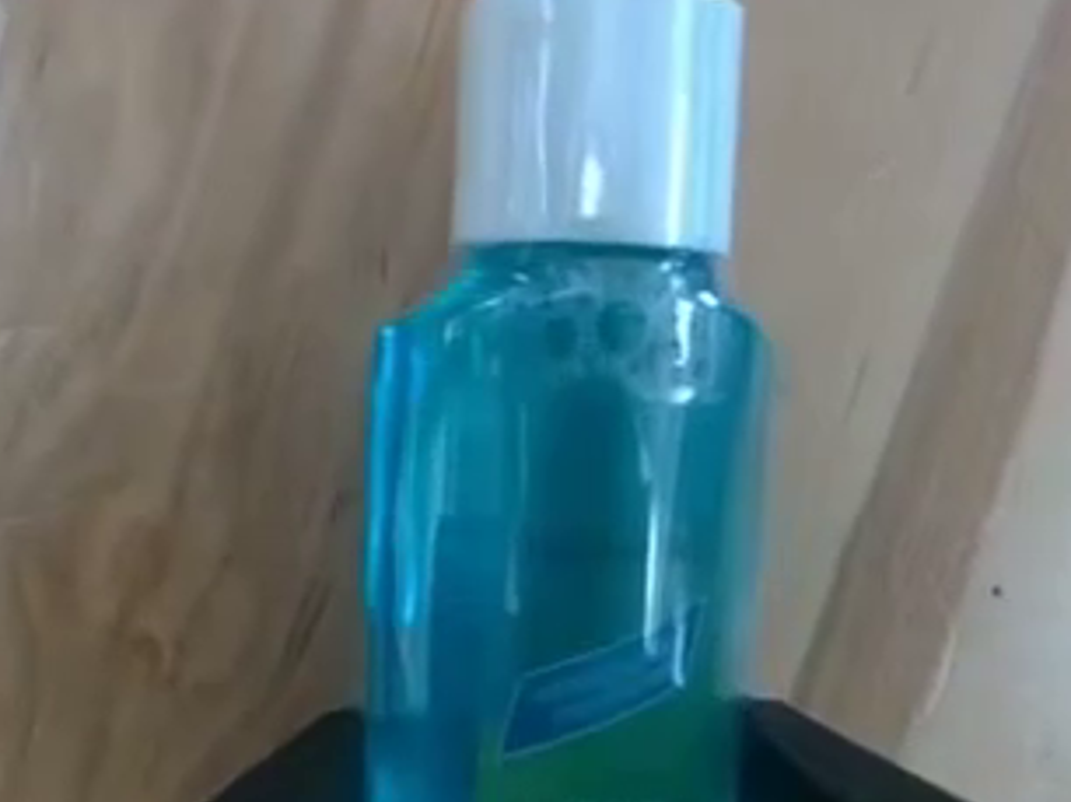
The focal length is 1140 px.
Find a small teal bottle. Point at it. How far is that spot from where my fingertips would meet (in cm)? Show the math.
Where the fingertips would meet: pixel (560, 737), depth ≈ 11.0 cm
Small teal bottle: pixel (551, 425), depth ≈ 7.8 cm
Ahead = object depth - fingertip depth = 7.8 - 11.0 = -3.2 cm
Right of the fingertips ≈ -0.4 cm
Down from the fingertips ≈ -2.7 cm
Total distance = √(ahead² + right² + down²) = √((-3.2)² + (-0.4)² + (-2.7)²) = 4.2 cm
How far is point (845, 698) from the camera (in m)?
0.105
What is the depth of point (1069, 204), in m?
0.099
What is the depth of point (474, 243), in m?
0.082
